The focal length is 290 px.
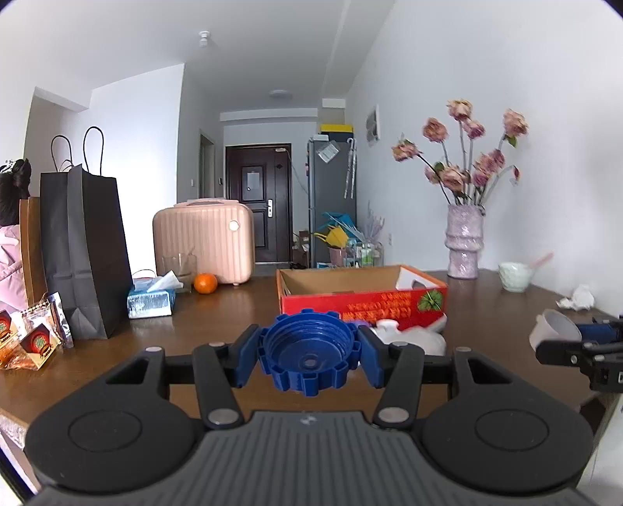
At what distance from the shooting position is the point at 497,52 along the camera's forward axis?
0.70 m

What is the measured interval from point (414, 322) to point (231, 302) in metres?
0.41

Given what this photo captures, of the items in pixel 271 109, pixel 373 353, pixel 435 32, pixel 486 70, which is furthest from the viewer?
pixel 271 109

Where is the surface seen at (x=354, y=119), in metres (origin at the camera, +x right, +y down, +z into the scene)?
(0.542, -1.684, 3.166)

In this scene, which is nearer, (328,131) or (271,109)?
(328,131)

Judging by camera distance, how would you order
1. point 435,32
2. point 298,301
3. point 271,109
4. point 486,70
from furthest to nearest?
point 271,109, point 435,32, point 486,70, point 298,301

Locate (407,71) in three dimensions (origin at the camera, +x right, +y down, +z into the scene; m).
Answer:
(0.653, -1.267, 1.569)

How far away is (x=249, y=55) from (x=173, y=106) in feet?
3.23

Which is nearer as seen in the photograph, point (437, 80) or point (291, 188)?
point (437, 80)

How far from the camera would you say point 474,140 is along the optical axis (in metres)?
1.00

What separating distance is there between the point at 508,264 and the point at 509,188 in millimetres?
304

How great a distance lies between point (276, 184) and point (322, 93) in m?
1.86

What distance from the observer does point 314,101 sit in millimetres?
4056

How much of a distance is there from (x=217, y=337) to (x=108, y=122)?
11.322ft

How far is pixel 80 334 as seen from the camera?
411 mm

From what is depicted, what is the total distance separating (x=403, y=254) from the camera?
1977mm

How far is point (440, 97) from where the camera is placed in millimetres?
1219

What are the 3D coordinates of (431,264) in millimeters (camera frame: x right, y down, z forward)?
(688, 25, 1546)

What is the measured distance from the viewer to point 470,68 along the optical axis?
35.64 inches

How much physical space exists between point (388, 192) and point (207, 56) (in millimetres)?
2411

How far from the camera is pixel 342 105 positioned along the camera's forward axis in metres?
3.70

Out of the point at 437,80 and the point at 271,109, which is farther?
the point at 271,109

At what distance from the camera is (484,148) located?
0.94m
